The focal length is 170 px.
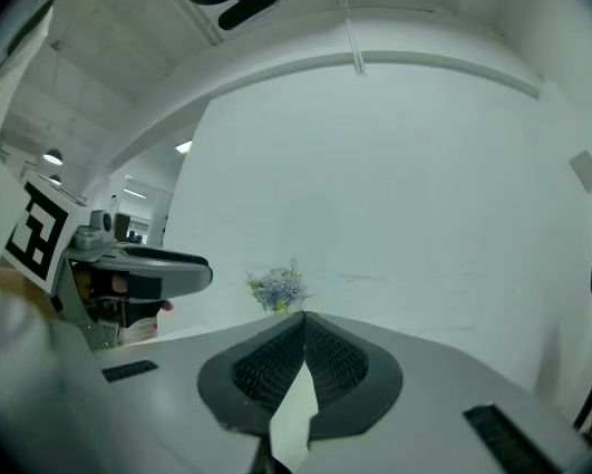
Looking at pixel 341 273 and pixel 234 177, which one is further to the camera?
pixel 234 177

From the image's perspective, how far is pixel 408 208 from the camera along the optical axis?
0.446 metres

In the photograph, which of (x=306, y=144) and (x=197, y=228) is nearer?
(x=306, y=144)

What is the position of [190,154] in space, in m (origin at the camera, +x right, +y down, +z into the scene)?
(-0.636, -0.484, 0.860)

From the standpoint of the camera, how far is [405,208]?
17.69 inches

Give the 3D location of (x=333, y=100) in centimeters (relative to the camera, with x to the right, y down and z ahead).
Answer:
(15.6, -59.0, 59.7)

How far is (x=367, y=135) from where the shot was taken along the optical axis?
20.63 inches

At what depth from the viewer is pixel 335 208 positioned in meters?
0.523

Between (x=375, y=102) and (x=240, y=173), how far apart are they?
2.114 feet

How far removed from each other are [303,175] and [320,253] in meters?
0.283

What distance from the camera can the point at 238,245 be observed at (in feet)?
2.047

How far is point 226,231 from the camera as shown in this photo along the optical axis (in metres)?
0.654

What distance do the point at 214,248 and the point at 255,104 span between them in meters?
0.763

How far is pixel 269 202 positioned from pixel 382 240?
0.408 meters

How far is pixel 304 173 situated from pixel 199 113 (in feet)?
3.965

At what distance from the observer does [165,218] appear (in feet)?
11.954

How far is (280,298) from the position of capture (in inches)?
13.37

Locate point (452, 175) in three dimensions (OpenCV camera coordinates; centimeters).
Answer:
(51.0, -20.1, 40.5)

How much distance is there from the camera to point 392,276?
0.435 metres

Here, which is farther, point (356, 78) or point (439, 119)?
point (356, 78)

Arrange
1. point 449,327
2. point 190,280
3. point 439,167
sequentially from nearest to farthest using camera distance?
point 190,280
point 449,327
point 439,167

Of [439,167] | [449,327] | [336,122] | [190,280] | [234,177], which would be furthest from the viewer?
[234,177]

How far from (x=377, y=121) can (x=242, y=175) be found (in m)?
0.584
